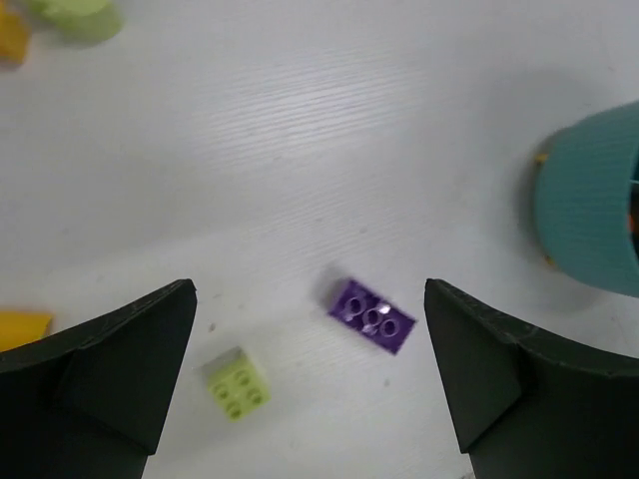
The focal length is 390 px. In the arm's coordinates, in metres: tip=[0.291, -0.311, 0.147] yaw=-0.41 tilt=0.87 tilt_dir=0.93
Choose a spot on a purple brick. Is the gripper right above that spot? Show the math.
Purple brick: pixel (360, 308)
Where the gripper would land: (266, 260)
Gap right in the image ≈ 0.063 m
Gap up in the image ≈ -0.036 m
Image right, in the arm's axes = (cos(yaw), sin(yaw)) = (cos(-0.41), sin(-0.41)) = (0.917, -0.399)
Image up, in the arm's axes = (-sin(yaw), cos(yaw)) = (0.399, 0.917)
Move = gap right × image right + gap up × image up = 0.063 × (0.917, -0.399) + (-0.036) × (0.399, 0.917) = (0.043, -0.058) m
Target = tip + move = (0.291, -0.311) + (0.043, -0.058) = (0.334, -0.369) m
Length of the move = √(0.043² + (-0.058)²) = 0.072 m
Lined up (within 0.02 m)? 0.072 ≥ 0.02, so no
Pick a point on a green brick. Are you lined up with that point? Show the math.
Green brick: pixel (238, 388)
Where the gripper would land: (266, 260)
Gap right in the image ≈ -0.022 m
Gap up in the image ≈ -0.085 m
Image right, in the arm's axes = (cos(yaw), sin(yaw)) = (cos(-0.41), sin(-0.41)) = (0.917, -0.399)
Image up, in the arm's axes = (-sin(yaw), cos(yaw)) = (0.399, 0.917)
Move = gap right × image right + gap up × image up = -0.022 × (0.917, -0.399) + (-0.085) × (0.399, 0.917) = (-0.054, -0.069) m
Target = tip + move = (0.291, -0.311) + (-0.054, -0.069) = (0.237, -0.380) m
Length of the move = √((-0.054)² + (-0.069)²) = 0.088 m
Lined up (within 0.02 m)? 0.088 ≥ 0.02, so no
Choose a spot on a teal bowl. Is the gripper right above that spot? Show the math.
Teal bowl: pixel (586, 177)
Where the gripper would land: (266, 260)
Gap right in the image ≈ 0.210 m
Gap up in the image ≈ 0.054 m
Image right, in the arm's axes = (cos(yaw), sin(yaw)) = (cos(-0.41), sin(-0.41)) = (0.917, -0.399)
Image up, in the arm's axes = (-sin(yaw), cos(yaw)) = (0.399, 0.917)
Move = gap right × image right + gap up × image up = 0.210 × (0.917, -0.399) + 0.054 × (0.399, 0.917) = (0.214, -0.034) m
Target = tip + move = (0.291, -0.311) + (0.214, -0.034) = (0.505, -0.345) m
Length of the move = √(0.214² + (-0.034)²) = 0.217 m
Lined up (within 0.02 m)? 0.217 ≥ 0.02, so no
